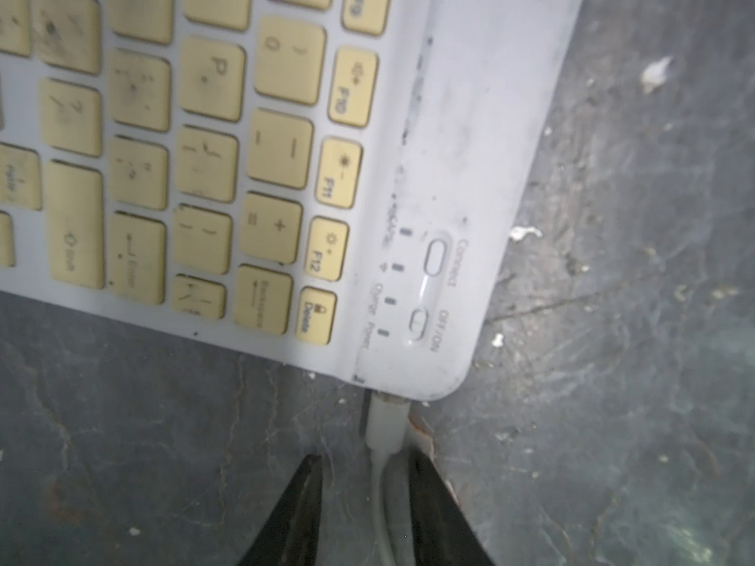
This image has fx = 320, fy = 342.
**Would the gripper have to move left or right to meet the wireless keyboard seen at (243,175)?**
Left, I think.

**Please tell me the depth of the wireless keyboard as seen from the camera.**
Estimated at 7.4 cm.

**In the wrist image, what vertical offset does the wireless keyboard have from the end effector's pointing axis?**
7.6 cm up in the tool frame.

